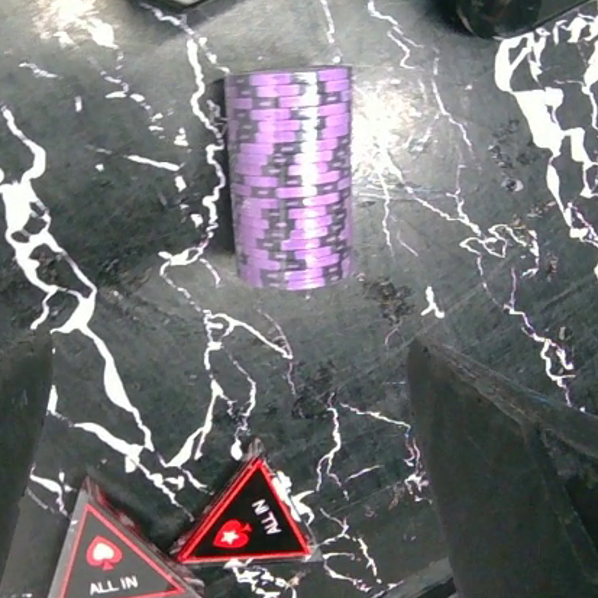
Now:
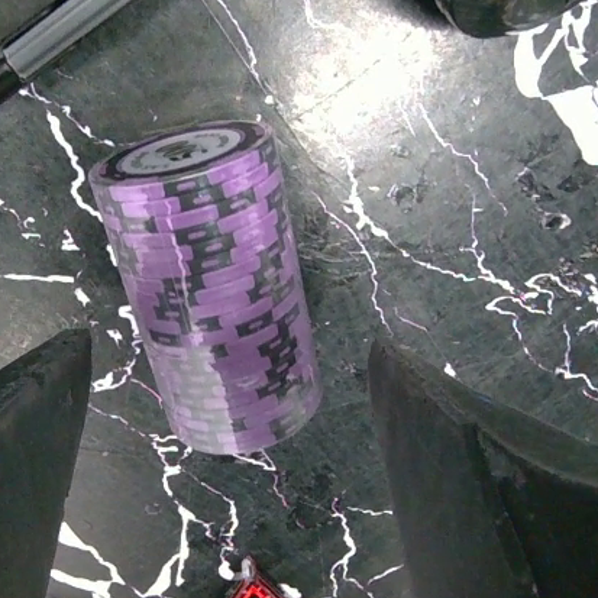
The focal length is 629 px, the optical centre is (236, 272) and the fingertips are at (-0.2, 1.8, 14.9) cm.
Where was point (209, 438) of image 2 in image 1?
[278, 276]
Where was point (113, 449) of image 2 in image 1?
[173, 319]
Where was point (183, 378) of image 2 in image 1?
[268, 224]
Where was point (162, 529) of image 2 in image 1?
[195, 400]
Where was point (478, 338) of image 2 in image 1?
[452, 268]
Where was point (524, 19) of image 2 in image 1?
[507, 28]
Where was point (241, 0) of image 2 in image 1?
out of view
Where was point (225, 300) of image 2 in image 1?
[313, 164]
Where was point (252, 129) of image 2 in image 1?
[334, 66]
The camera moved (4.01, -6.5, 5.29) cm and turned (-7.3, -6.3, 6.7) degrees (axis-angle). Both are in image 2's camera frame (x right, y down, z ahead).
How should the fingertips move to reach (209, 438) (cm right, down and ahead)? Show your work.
Same point in image 1: (278, 276)
Lens distortion: small
With the camera's turn undone = (278, 276) rotated by (7.3, 6.3, -6.7) degrees = (344, 186)
Parallax in y = 186 − 438 = -252 px
Pixels from centre = 186 − 272 = -86 px
Depth = (focal length × move down − pixels from centre × move ahead) ÷ parallax = (629 × (-6.5) − (-86) × 5.29) ÷ (-252) = (-4088.5 − (-454.94)) ÷ (-252) = -3633.56 ÷ (-252) = 14.4 cm
Right of the camera = (x − centre x) × depth ÷ focal length = (209 − 236) × 14.4 ÷ 629 = -0.6 cm
Down from the camera = (y − centre y) × depth ÷ focal length = (438 − 272) × 14.4 ÷ 629 = 3.8 cm
From the fingertips = (right, down, depth) − fingertips = (-0.6, 3.8, 14.4) − (-0.2, 1.8, 14.9) = (-0.4, 2.0, -0.5) cm
Between the fingers? yes
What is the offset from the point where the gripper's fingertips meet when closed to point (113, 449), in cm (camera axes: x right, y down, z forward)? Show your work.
Same point in image 1: (173, 319)
Lens distortion: small
With the camera's turn undone = (173, 319) rotated by (7.3, 6.3, -6.7) degrees = (244, 242)
Parallax in y = 242 − 449 = -207 px
Pixels from centre = 242 − 272 = -30 px
Depth = (focal length × move down − pixels from centre × move ahead) ÷ parallax = (629 × (-6.5) − (-30) × 5.29) ÷ (-207) = (-4088.5 − (-158.7)) ÷ (-207) = -3929.8 ÷ (-207) = 19.0 cm
Right of the camera = (x − centre x) × depth ÷ focal length = (113 − 236) × 19.0 ÷ 629 = -3.7 cm
Down from the camera = (y − centre y) × depth ÷ focal length = (449 − 272) × 19.0 ÷ 629 = 5.3 cm
From the fingertips = (right, down, depth) − fingertips = (-3.7, 5.3, 19.0) − (-0.2, 1.8, 14.9) = (-3.5, 3.5, 4.1) cm
Between the fingers? no
